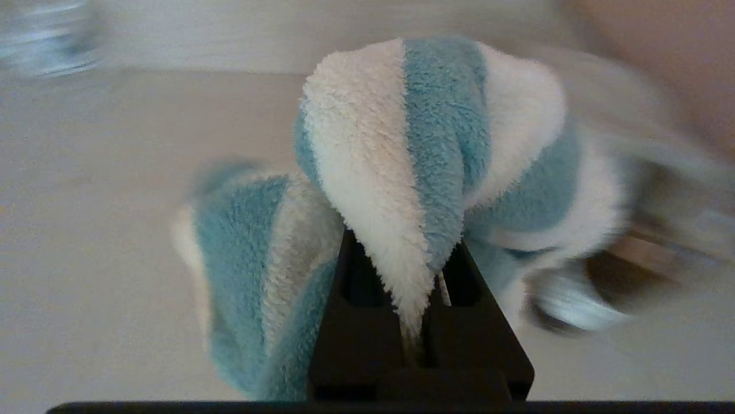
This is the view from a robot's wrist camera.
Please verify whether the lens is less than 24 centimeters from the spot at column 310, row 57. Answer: no
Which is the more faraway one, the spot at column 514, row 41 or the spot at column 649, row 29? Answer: the spot at column 514, row 41
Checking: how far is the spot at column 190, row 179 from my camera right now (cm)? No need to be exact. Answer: 40 centimeters
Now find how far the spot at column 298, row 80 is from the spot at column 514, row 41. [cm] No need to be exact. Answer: 28 centimeters
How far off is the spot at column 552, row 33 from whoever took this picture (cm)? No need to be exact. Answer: 46 centimeters
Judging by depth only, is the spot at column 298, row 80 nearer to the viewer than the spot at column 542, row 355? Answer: no
